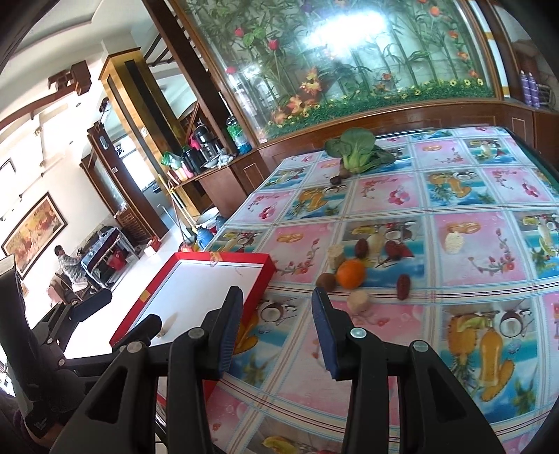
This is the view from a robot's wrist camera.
### distance camera pixel (277, 212)
a) 0.449 m
b) 0.767 m
a) 0.449 m

### Less than 0.2 m from the camera: is that where pixel (452, 158) is?
a) Yes
b) No
b) No

### Pixel (196, 193) is how far from the camera?
a) 2.030 m
b) 4.436 m
c) 9.693 m
a) 2.030 m

### Find the real distance, not the image one, between pixel (147, 277) and pixel (293, 176).
a) 3.800 m
b) 8.796 m
c) 2.498 m
d) 5.781 m
c) 2.498 m

